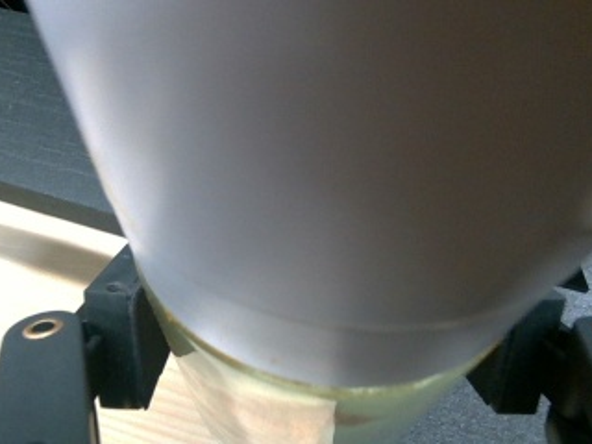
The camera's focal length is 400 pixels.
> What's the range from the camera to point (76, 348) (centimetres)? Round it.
6 centimetres
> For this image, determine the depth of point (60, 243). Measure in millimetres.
421 millimetres
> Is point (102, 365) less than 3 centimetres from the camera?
no
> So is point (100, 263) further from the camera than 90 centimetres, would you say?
no
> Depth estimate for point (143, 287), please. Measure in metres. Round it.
0.07 metres
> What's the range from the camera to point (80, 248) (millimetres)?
419 millimetres
